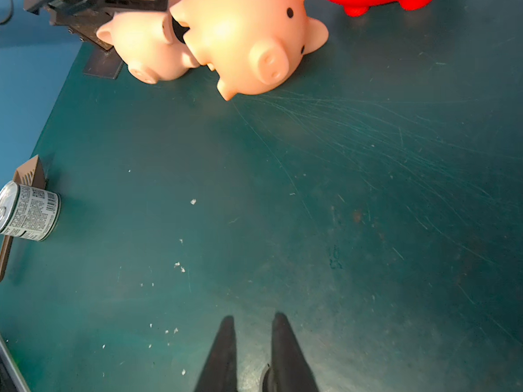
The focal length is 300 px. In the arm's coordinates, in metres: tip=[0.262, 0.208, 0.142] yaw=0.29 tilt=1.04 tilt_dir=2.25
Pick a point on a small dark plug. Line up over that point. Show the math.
Small dark plug: at (265, 383)
Going straight down, the gripper lands at: (358, 333)
Gap right in the image ~ -0.070 m
Gap up in the image ~ -0.031 m
Image right, in the arm's axes = (cos(yaw), sin(yaw)) = (cos(0.29), sin(0.29)) = (0.958, 0.286)
Image up, in the arm's axes = (-sin(yaw), cos(yaw)) = (-0.286, 0.958)
Move = gap right * image right + gap up * image up = -0.070 * (0.958, 0.286) + (-0.031) * (-0.286, 0.958) = (-0.058, -0.050) m
Target = tip + move = (0.262, 0.208) + (-0.058, -0.050) = (0.204, 0.158) m
Distance to move = sqrt((-0.058)**2 + (-0.050)**2) = 0.077 m
Lined up to begin with (within 0.02 m)? 0.077 >= 0.02, so no
